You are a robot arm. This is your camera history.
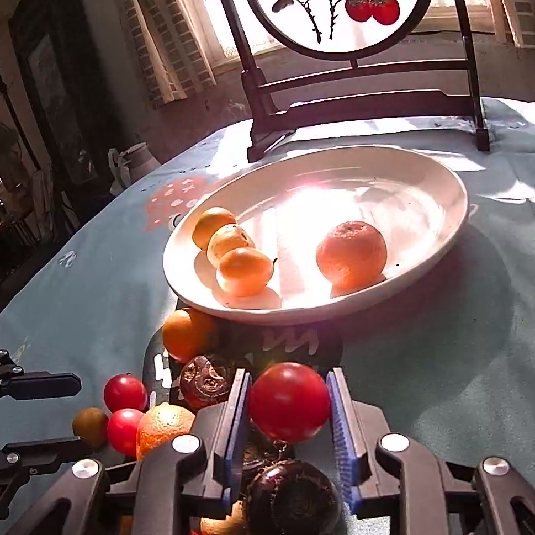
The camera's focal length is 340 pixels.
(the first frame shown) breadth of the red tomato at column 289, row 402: 2.8cm.
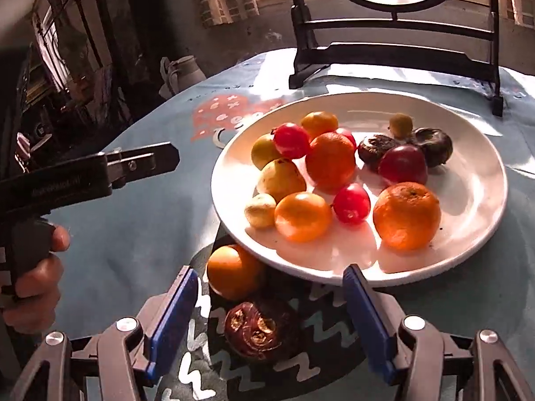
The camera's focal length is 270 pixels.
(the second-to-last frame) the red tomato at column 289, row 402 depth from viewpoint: 10.6cm.
